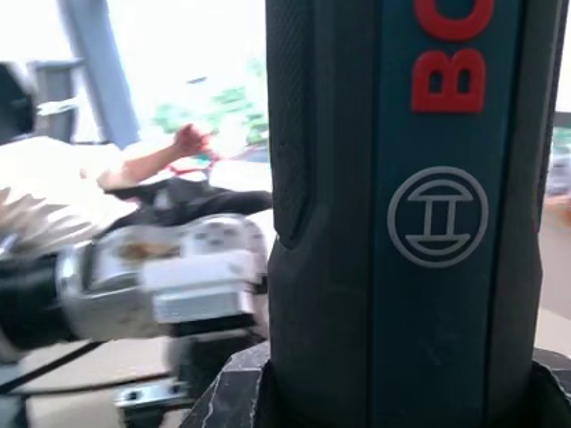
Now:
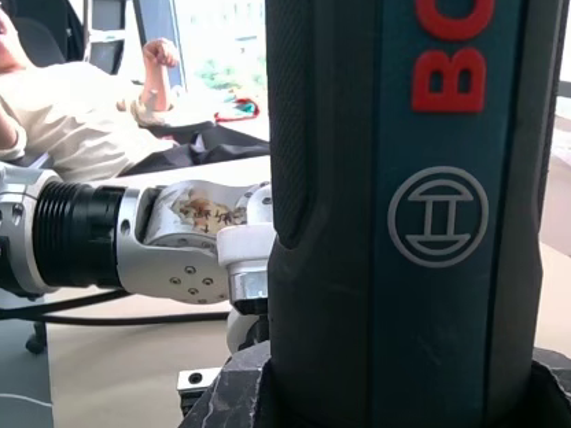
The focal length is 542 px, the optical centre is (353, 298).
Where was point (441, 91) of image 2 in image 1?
on the gripper
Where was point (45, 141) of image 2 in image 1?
[9, 222]
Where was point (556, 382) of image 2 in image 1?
on the gripper
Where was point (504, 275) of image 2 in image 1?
on the gripper
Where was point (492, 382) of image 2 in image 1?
on the gripper
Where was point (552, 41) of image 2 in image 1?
on the gripper
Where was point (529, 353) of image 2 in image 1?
on the gripper
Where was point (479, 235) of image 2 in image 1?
on the gripper
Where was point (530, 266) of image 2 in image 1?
on the gripper
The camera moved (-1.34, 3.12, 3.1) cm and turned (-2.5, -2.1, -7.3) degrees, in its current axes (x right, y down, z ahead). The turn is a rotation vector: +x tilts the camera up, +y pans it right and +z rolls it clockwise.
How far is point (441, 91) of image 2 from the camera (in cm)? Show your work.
Match in image 1: it moves with the camera, so can't triangulate
Estimated depth ≈ 5.8 cm
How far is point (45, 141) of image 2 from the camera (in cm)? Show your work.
Match in image 1: (9, 222)
Lens distortion: small
With the camera's turn undone = (9, 222) rotated by (2.5, 2.1, 7.3) degrees = (47, 158)
Shift in y = 158 − 141 = 17 px
Pixels from centre = 158 − 298 = -140 px
Depth = (focal length × move down − pixels from centre × move ahead) ÷ shift = (542 × 3.12 − (-140) × 3.1) ÷ 17 = (1691.04 − (-434)) ÷ 17 = 2125.04 ÷ 17 = 125.0 cm
